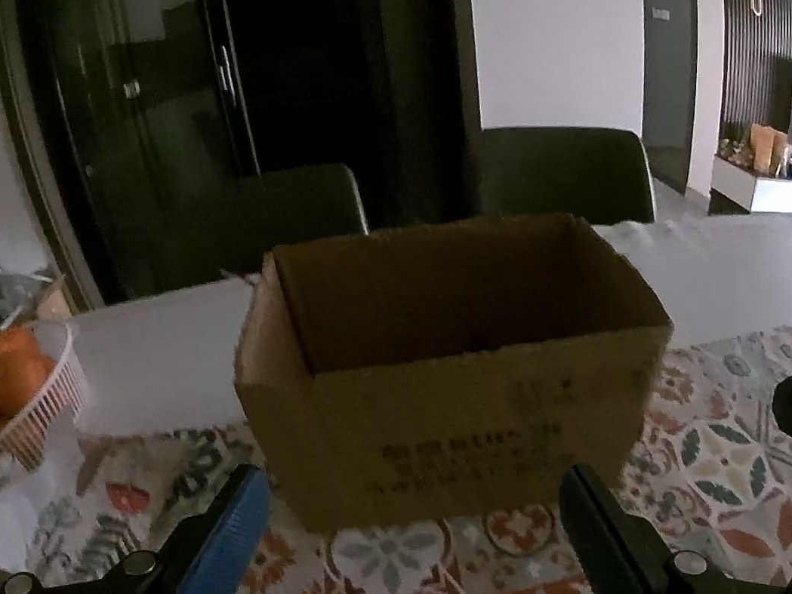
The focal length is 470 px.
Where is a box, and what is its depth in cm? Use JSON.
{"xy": [438, 369], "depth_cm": 21.4}
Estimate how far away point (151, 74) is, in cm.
112.7
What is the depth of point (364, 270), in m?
0.337
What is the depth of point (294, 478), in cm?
26.1
